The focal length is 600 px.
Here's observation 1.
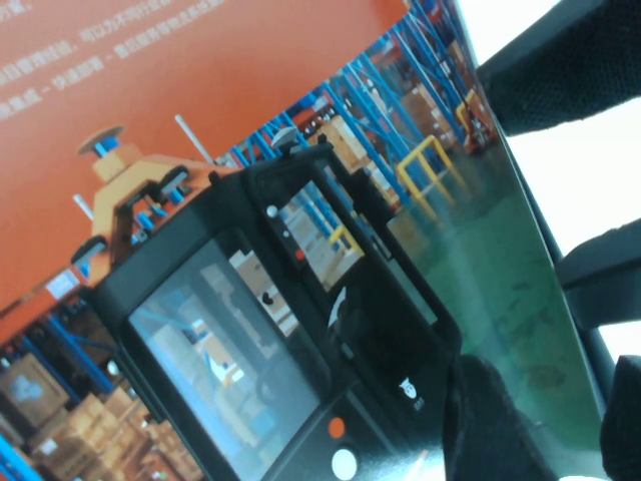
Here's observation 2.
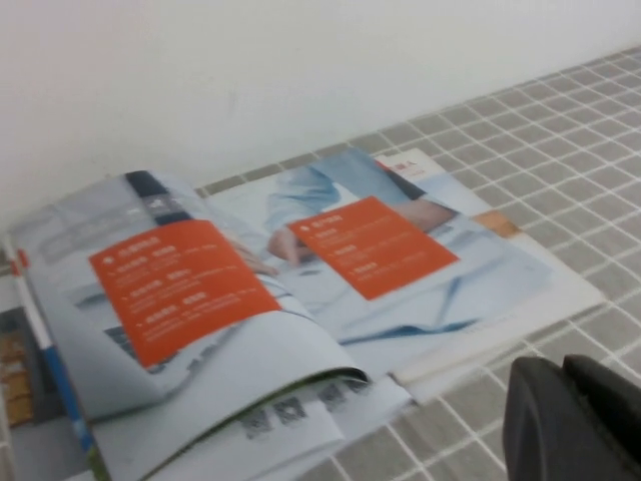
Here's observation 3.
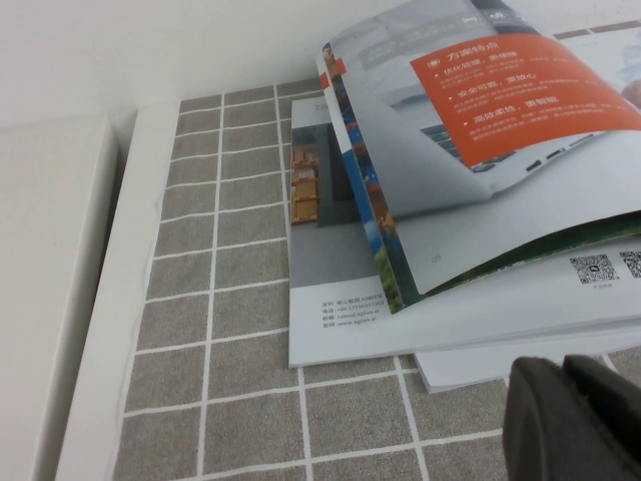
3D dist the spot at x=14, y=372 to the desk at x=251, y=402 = 5 in
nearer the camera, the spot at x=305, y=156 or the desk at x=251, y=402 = the desk at x=251, y=402
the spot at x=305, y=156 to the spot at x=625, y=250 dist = 9 in
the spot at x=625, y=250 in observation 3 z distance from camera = 13 in
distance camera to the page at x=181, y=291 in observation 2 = 18 in
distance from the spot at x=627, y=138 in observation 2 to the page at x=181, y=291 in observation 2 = 22 in
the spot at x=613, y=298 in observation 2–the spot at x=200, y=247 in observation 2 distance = 14 in
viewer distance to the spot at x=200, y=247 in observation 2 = 19 in
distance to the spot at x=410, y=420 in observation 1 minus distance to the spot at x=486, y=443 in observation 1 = 4 in
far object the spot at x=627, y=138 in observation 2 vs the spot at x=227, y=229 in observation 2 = the spot at x=627, y=138 in observation 2
